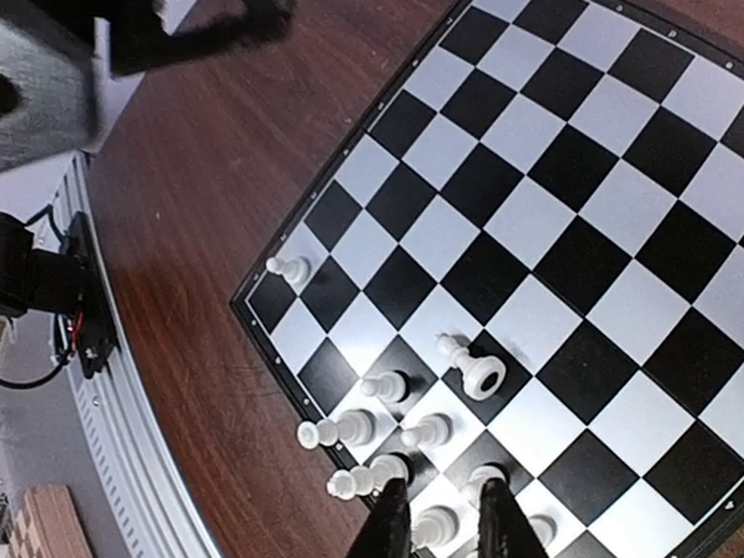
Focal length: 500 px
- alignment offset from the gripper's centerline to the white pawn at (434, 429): 0.3 cm left and 7.7 cm down
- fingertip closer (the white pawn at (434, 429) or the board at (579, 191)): white pawn
